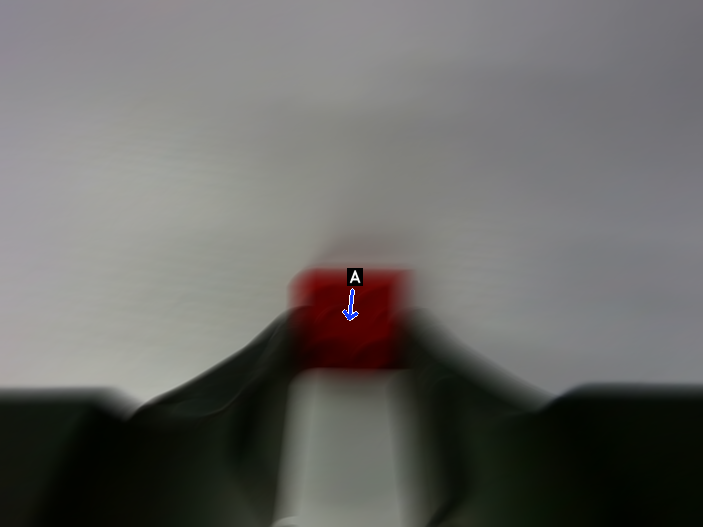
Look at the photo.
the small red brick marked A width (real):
3.1 centimeters
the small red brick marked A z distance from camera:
13.2 centimeters
